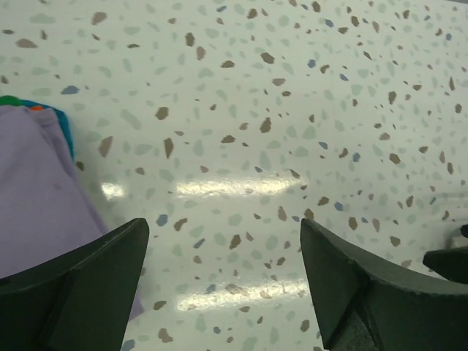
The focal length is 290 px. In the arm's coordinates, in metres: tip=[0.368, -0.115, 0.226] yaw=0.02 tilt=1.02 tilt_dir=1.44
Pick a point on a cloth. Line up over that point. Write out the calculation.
Cloth: at (49, 219)
Where the gripper would land: (189, 224)
Offset right in the image ≈ -0.130 m
Offset up in the image ≈ 0.004 m
Image right, in the arm's axes = (cos(yaw), sin(yaw)) = (cos(0.02), sin(0.02)) = (1.000, 0.020)
Image up, in the arm's axes = (-sin(yaw), cos(yaw)) = (-0.020, 1.000)
Move = offset right * image right + offset up * image up = -0.130 * (1.000, 0.020) + 0.004 * (-0.020, 1.000) = (-0.130, 0.001) m
New position = tip + move = (0.368, -0.115) + (-0.130, 0.001) = (0.238, -0.114) m
Length of the move = sqrt((-0.130)^2 + 0.001^2) = 0.130 m
Lined up already (within 0.02 m)? 0.130 >= 0.02, so no
